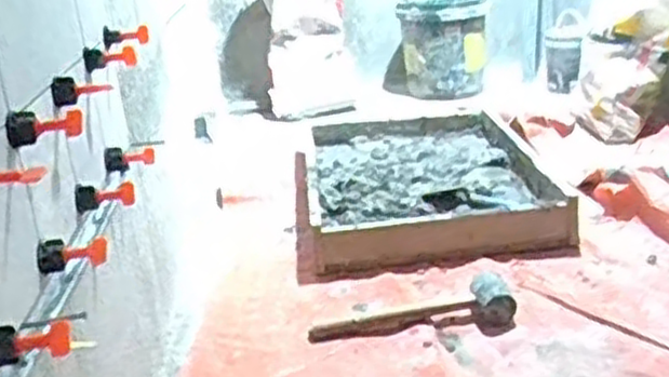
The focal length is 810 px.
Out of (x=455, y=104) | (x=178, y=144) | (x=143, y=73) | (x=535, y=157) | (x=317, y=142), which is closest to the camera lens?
(x=143, y=73)

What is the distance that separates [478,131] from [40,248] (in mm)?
1604

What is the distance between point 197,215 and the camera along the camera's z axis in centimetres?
192.7

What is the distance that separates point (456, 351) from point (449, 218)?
33.6cm

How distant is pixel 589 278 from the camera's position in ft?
4.887

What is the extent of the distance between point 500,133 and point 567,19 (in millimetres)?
737

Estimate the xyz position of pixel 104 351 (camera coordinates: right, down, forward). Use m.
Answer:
(-0.284, 0.201, 1.024)

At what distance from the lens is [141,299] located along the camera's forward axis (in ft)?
4.065

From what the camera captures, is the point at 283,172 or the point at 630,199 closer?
the point at 630,199

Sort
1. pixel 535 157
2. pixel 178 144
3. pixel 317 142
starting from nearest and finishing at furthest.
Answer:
pixel 535 157, pixel 317 142, pixel 178 144

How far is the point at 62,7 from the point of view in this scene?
0.920 m

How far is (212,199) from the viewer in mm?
2006

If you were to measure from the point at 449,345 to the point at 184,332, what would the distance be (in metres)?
0.460

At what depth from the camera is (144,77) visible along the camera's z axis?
4.965ft

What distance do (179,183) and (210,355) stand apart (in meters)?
0.842

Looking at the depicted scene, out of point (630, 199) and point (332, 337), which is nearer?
point (332, 337)

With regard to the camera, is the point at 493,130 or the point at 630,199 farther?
the point at 493,130

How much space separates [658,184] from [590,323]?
0.465 metres

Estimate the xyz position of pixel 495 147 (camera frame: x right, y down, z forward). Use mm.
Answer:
(406, -103, 2038)

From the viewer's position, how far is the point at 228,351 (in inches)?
53.26

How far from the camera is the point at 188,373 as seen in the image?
51.34 inches

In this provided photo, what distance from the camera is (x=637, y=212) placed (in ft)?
5.409

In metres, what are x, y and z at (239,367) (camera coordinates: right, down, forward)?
(-0.151, 0.284, 1.307)
